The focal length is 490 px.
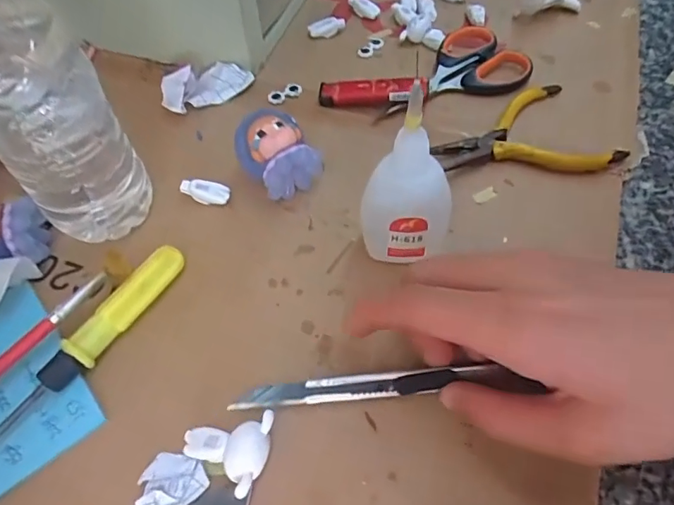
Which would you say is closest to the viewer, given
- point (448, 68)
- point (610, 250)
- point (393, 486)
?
point (393, 486)

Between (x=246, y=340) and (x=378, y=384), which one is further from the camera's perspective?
(x=246, y=340)

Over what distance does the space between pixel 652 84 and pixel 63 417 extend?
430 millimetres

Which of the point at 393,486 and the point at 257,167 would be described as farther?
the point at 257,167

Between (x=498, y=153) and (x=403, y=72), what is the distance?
116mm

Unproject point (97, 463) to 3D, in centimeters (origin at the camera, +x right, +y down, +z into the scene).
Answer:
(-10.7, 9.4, 21.6)

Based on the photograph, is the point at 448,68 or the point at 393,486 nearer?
the point at 393,486

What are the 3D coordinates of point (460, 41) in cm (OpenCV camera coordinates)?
(9.5, -16.1, 37.1)

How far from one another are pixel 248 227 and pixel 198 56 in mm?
161

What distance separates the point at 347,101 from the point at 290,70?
67 mm

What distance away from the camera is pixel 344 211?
0.29 metres

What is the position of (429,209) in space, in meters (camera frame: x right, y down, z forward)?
(0.045, -0.021, 0.237)

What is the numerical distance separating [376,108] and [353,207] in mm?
83

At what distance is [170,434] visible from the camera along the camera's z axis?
0.22 meters

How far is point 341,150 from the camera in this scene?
12.40 inches

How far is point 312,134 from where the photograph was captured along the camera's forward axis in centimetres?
32.7

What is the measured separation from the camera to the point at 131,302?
0.806 ft

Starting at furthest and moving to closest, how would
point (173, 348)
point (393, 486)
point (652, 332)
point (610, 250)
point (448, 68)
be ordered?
point (448, 68) → point (610, 250) → point (173, 348) → point (393, 486) → point (652, 332)

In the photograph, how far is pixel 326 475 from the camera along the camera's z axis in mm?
208

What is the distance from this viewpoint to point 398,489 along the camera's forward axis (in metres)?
0.21

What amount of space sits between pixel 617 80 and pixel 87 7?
15.43 inches

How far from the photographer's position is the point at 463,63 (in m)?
0.35

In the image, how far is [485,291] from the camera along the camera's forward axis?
18.6cm
